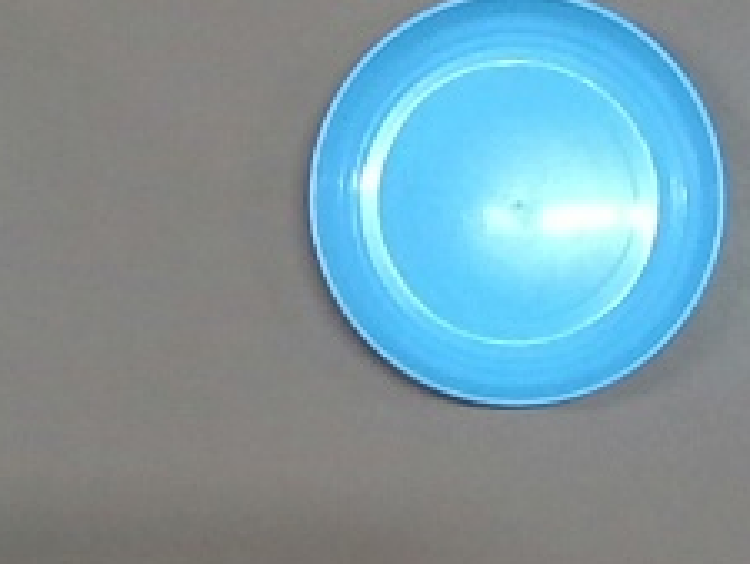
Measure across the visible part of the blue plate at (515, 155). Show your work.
Physical span ~ 19.8 cm
Edges: (311, 198), (725, 198)
Span in pixels = 725 - 311 = 414 px
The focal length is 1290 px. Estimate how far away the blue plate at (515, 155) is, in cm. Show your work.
Distance from the camera = focal length * physical span / span in pixels = 1290 * 19.8 / 414 = 61.7 cm
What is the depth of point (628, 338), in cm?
62.5
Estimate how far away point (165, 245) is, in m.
0.64
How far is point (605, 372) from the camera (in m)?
0.62
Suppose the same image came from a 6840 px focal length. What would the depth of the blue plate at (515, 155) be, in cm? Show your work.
Distance from the camera = focal length * physical span / span in pixels = 6840 * 19.8 / 414 = 327.1 cm
